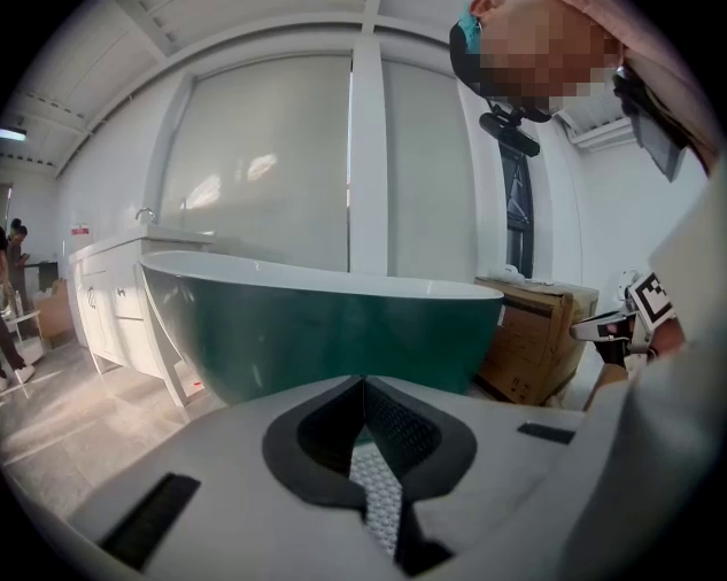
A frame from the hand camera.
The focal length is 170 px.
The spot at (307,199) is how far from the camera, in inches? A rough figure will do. Depth: 40 inches.
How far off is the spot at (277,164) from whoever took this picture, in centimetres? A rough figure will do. Its depth is about 93 centimetres.
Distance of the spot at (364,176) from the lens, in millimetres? 899 millimetres, roughly.
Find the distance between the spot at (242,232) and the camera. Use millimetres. The spot at (242,232) sits about 975 millimetres away.
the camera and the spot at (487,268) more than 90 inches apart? No.
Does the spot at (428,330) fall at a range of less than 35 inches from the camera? Yes.
